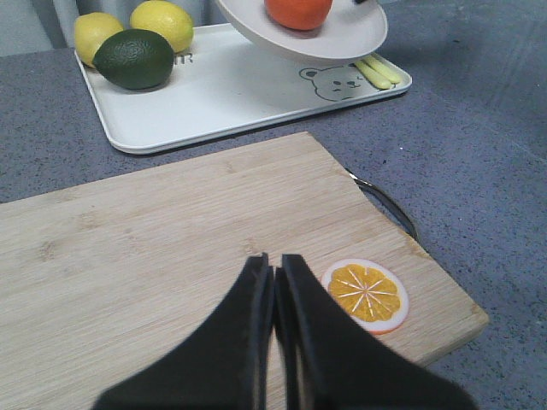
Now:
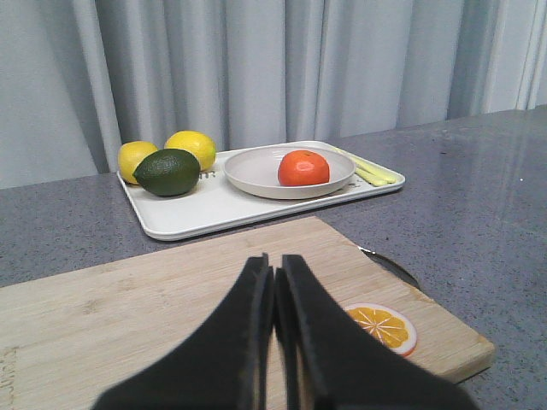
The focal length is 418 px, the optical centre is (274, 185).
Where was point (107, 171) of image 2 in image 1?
[63, 45]
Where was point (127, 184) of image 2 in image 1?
[88, 69]
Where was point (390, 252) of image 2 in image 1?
[386, 180]
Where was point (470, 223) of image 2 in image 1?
[477, 144]
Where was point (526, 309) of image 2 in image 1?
[524, 263]
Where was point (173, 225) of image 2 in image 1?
[142, 133]
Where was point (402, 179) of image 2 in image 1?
[409, 81]
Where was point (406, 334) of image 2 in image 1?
[398, 302]
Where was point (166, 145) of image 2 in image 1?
[132, 20]
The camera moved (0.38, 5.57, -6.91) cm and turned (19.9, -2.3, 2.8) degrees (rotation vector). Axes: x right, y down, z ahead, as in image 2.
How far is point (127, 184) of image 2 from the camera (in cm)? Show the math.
Match in image 1: (88, 69)
Lens distortion: small
With the camera's turn undone = (88, 69) rotated by (-19.9, 2.3, -2.8) degrees = (111, 226)
Parallax in y = 226 - 184 = 42 px
Pixels from centre = 226 - 185 = 41 px
Depth = (focal length * move down - pixels from centre * move ahead) / parallax = (418 * 5.57 - 41 * (-6.91)) / 42 = (2328.26 - (-283.31)) / 42 = 2611.57 / 42 = 62.2 cm
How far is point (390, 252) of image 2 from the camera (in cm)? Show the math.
Match in image 1: (386, 180)
Lens distortion: small
With the camera's turn undone = (386, 180) rotated by (-19.9, 2.3, -2.8) degrees = (415, 325)
Parallax in y = 325 - 252 = 73 px
Pixels from centre = 325 - 185 = 140 px
Depth = (focal length * move down - pixels from centre * move ahead) / parallax = (418 * 5.57 - 140 * (-6.91)) / 73 = (2328.26 - (-967.4)) / 73 = 3295.66 / 73 = 45.1 cm
